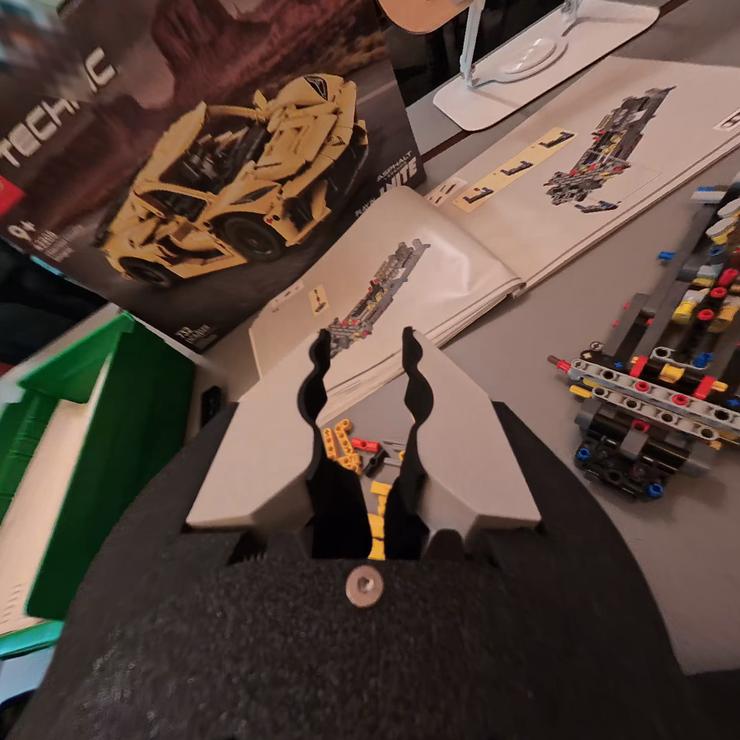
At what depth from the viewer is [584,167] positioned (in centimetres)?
29.1

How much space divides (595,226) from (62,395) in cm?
65.4

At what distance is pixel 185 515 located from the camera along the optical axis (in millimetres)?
64

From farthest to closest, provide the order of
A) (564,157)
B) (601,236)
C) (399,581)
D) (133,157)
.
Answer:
(564,157), (133,157), (601,236), (399,581)

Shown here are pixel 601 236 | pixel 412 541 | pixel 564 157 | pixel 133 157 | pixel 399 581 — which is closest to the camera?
pixel 399 581

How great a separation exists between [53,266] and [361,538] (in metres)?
0.380

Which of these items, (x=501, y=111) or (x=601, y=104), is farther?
(x=501, y=111)

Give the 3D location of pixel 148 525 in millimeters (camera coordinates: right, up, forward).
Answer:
(-44, -31, 62)

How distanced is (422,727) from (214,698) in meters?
0.026

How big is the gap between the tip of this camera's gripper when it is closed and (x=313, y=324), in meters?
0.217

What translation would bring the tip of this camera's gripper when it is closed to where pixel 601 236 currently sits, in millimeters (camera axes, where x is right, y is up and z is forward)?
(186, 93, 97)

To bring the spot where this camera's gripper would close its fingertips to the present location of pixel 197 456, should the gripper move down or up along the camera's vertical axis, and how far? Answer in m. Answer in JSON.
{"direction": "down", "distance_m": 0.036}

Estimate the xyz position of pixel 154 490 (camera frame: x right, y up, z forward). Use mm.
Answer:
(-47, -26, 68)

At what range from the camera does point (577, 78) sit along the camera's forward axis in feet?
1.177

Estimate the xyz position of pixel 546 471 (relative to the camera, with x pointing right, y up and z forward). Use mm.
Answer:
(42, -24, 73)

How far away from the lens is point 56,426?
16.13 inches

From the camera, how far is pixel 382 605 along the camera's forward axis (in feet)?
0.157

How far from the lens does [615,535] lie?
0.199 feet

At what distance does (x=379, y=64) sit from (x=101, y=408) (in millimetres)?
415

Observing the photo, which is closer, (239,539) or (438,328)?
(239,539)

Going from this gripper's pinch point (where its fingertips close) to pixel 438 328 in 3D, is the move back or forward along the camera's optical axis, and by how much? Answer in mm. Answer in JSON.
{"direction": "forward", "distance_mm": 119}

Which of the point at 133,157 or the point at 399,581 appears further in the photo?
the point at 133,157

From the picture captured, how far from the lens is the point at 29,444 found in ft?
1.262

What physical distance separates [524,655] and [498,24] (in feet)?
8.931

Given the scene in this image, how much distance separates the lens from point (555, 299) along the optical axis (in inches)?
9.72

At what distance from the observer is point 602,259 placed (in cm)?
24.5

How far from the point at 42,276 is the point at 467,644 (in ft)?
4.263
